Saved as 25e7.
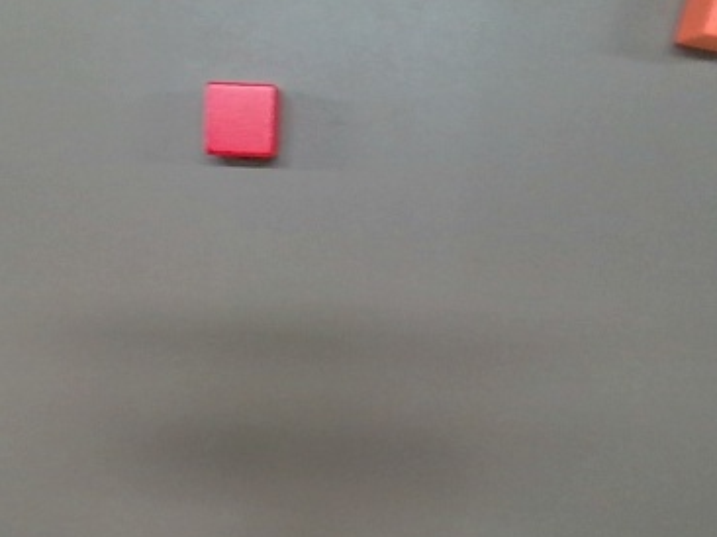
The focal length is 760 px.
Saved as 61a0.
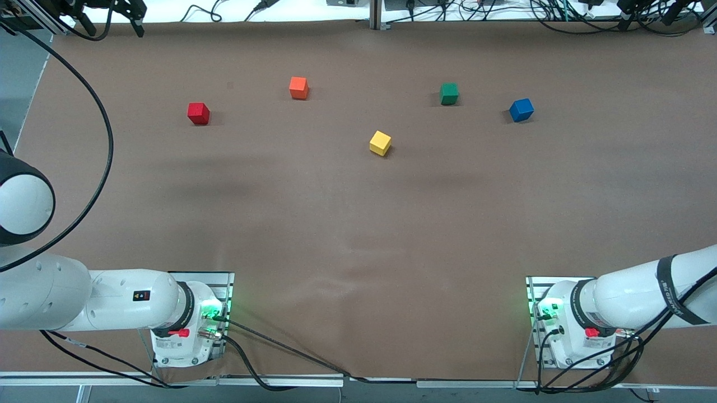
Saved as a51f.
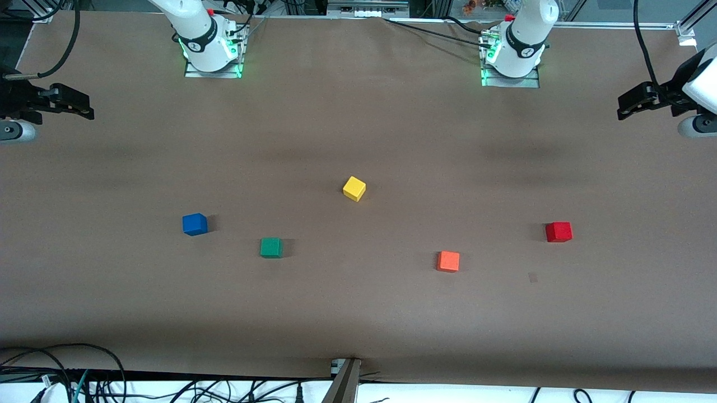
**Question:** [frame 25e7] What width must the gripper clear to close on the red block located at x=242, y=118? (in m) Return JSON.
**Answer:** {"estimate_m": 0.053}

